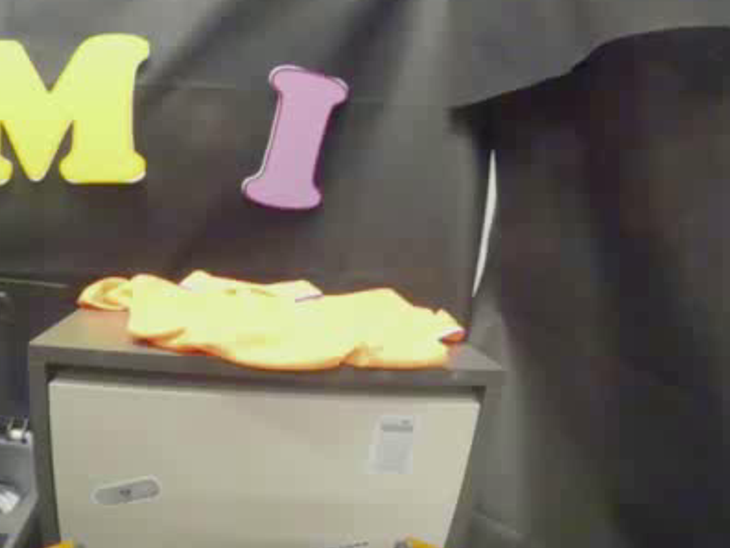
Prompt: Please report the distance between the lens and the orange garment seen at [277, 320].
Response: 520 millimeters.

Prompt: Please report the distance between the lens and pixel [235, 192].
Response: 1046 millimeters.

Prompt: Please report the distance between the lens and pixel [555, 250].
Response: 902 millimeters.

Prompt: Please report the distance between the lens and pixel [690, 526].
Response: 596 millimeters.

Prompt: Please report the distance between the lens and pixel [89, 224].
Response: 974 millimeters.

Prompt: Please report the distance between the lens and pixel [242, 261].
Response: 1071 millimeters.

